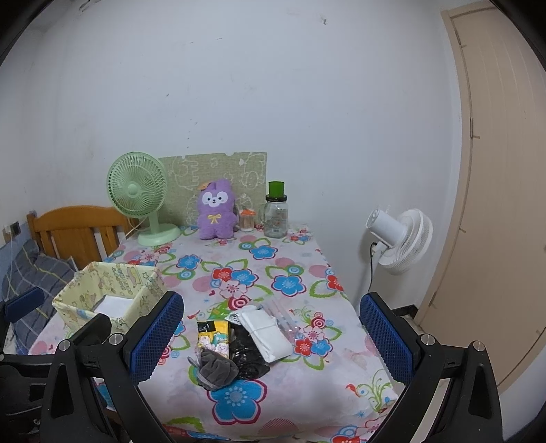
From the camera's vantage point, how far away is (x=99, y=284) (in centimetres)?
34.7

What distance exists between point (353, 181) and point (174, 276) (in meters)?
0.75

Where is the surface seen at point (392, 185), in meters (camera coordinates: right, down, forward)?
(0.544, -0.171, 0.854)

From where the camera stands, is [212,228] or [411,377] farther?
[212,228]

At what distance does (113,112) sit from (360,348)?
1117 mm

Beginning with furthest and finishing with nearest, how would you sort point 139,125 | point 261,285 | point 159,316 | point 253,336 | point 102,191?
1. point 102,191
2. point 139,125
3. point 261,285
4. point 253,336
5. point 159,316

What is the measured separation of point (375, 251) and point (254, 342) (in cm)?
67.0

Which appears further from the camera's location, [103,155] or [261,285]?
[103,155]

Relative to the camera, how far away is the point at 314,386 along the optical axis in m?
0.23

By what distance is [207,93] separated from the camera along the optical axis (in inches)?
26.21

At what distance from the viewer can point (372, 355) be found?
276mm

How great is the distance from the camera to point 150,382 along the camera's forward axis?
0.698 ft

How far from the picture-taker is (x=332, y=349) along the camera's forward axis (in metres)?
0.30

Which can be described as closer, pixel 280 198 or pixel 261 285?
pixel 261 285

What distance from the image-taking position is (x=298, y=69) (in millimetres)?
660

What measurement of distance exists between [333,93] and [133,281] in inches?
34.78

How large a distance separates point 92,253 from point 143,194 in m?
0.62

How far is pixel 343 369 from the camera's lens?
0.26m

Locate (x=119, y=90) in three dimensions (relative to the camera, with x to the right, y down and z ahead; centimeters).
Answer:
(-63.7, -56.4, 59.1)

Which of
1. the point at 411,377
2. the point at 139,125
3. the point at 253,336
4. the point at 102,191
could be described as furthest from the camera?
the point at 102,191

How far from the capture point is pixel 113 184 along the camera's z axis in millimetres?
523

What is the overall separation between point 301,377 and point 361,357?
10.7 centimetres

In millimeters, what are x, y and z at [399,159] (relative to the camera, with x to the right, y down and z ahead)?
(570, -290, 814)
